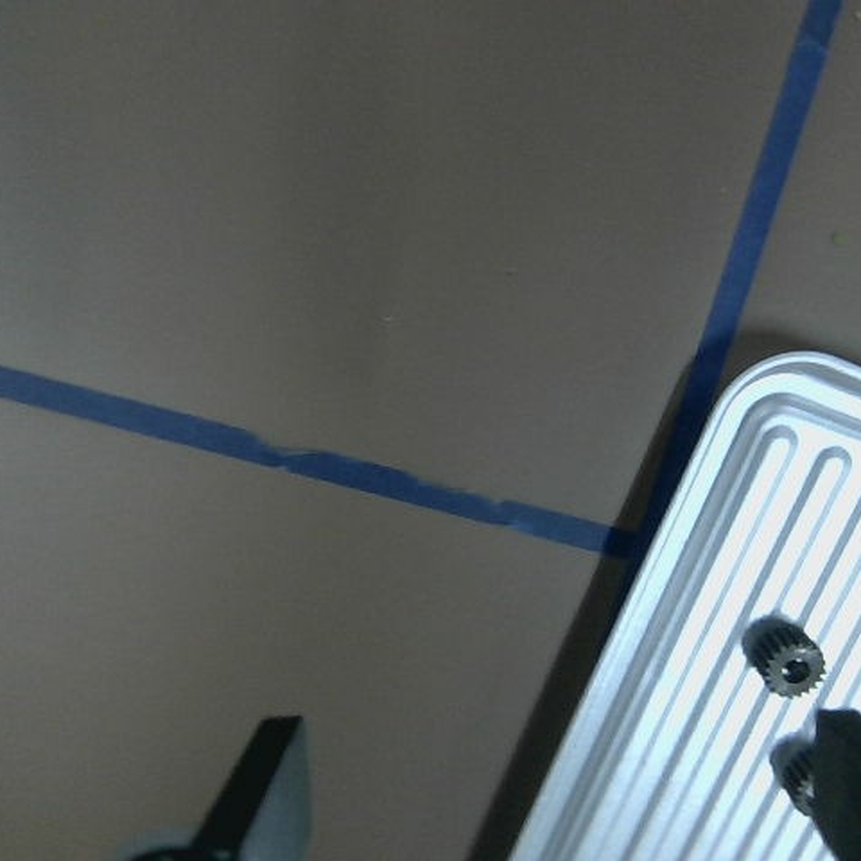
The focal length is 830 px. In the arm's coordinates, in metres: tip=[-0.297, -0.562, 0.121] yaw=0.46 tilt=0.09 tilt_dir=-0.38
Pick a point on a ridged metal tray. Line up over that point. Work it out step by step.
Ridged metal tray: pixel (854, 506)
Where the gripper would land: (511, 548)
Error right in the image ≈ 0.114 m
Error up in the image ≈ 0.011 m
Image right, in the arm's axes = (cos(yaw), sin(yaw)) = (cos(0.46), sin(0.46)) = (0.896, 0.444)
Image up, in the arm's axes = (-sin(yaw), cos(yaw)) = (-0.444, 0.896)
Move = error right × image right + error up × image up = 0.114 × (0.896, 0.444) + 0.011 × (-0.444, 0.896) = (0.097, 0.060) m
Target = tip + move = (-0.297, -0.562) + (0.097, 0.060) = (-0.200, -0.502) m
Distance to move = √(0.097² + 0.060²) = 0.114 m
Lined up before moving (within 0.02 m)? 0.114 ≥ 0.02, so no
